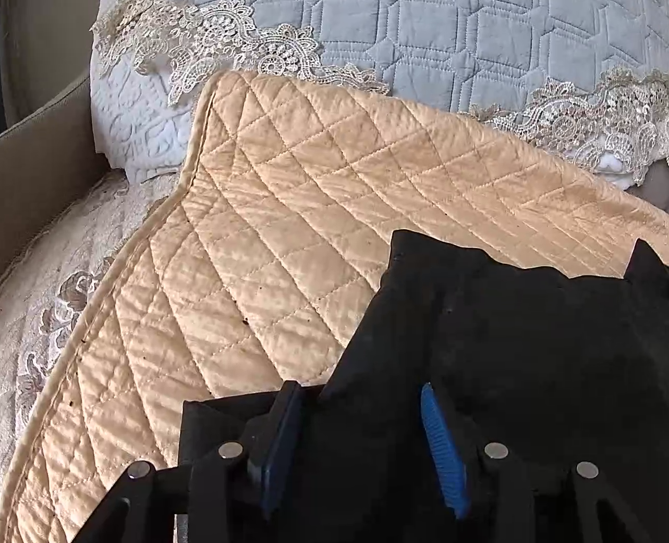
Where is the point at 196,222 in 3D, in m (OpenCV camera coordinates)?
(-0.084, -0.031, 0.182)

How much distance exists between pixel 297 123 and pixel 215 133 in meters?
0.059

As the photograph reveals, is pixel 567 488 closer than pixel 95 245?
Yes

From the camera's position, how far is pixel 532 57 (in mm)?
176

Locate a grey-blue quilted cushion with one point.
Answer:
[415, 16]

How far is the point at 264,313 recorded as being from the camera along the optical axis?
138 millimetres

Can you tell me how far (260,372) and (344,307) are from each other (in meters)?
0.047

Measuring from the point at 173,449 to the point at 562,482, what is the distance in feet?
0.403

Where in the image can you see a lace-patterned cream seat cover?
[14,344]

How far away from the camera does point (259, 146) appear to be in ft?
0.677

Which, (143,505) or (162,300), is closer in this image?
(143,505)

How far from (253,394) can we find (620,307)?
0.650ft

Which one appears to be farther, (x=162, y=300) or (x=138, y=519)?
(x=162, y=300)

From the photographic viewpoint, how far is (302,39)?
213 mm

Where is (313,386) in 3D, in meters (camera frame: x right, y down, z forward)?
(-0.008, 0.043, 0.114)

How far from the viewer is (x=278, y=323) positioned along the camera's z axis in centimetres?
13.5

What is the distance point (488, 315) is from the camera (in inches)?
5.20

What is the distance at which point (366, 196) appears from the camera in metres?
0.209

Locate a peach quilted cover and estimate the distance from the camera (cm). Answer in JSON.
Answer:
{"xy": [280, 239], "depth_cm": 17.3}

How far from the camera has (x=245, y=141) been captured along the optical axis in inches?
8.08
